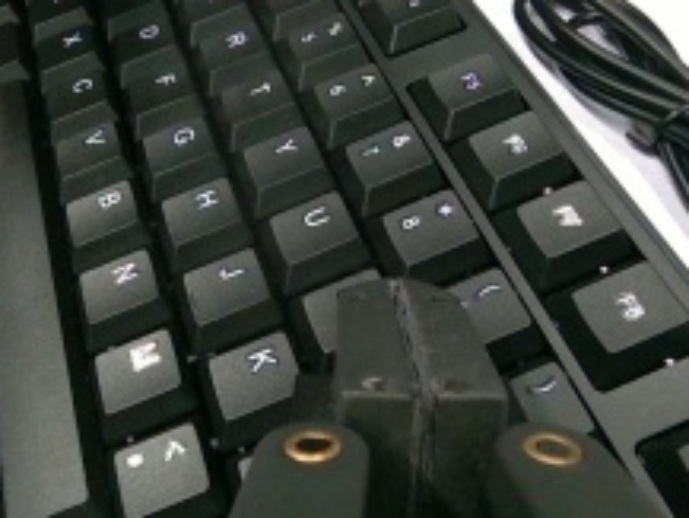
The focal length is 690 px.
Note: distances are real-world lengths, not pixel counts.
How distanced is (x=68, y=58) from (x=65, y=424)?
96mm

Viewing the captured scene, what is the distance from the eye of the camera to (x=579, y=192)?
12.4cm

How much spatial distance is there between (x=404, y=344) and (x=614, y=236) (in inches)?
2.26

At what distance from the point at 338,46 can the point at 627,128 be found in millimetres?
68

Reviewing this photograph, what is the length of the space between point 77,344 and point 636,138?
12.5 centimetres

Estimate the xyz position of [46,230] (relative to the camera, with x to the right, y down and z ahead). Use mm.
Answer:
(-62, -6, 143)

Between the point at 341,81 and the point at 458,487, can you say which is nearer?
the point at 458,487

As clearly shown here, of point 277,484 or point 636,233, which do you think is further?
point 636,233

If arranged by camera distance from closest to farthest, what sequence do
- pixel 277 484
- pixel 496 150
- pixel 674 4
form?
1. pixel 277 484
2. pixel 496 150
3. pixel 674 4

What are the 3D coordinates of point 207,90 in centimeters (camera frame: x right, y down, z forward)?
(-3.1, -3.8, 15.8)

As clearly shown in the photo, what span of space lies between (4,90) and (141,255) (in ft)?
0.23

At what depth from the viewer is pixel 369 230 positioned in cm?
13.1

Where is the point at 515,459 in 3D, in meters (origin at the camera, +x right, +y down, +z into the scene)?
(0.016, 0.019, 0.065)

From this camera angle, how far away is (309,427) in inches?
2.70

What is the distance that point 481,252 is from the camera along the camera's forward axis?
0.12 metres

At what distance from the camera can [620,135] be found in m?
0.16

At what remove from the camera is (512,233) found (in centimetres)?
12.4

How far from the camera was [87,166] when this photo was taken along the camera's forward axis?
149 mm

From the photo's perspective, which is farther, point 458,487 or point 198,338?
point 198,338

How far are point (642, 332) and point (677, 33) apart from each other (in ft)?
0.33

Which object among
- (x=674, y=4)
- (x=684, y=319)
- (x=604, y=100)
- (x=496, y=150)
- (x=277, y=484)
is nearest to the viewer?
(x=277, y=484)

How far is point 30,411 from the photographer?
0.393 feet

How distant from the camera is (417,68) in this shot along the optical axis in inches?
5.98
